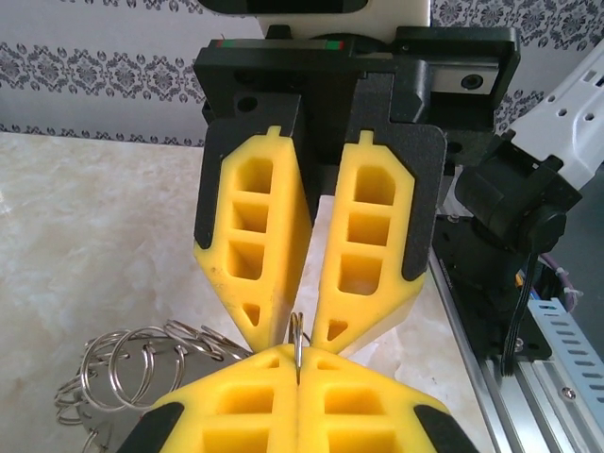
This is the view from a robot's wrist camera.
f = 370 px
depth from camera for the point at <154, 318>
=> 33.2cm
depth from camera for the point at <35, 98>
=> 60.6cm
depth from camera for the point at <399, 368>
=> 31.5cm
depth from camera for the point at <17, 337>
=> 30.7cm
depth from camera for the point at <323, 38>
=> 11.8cm
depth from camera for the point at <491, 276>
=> 36.1cm
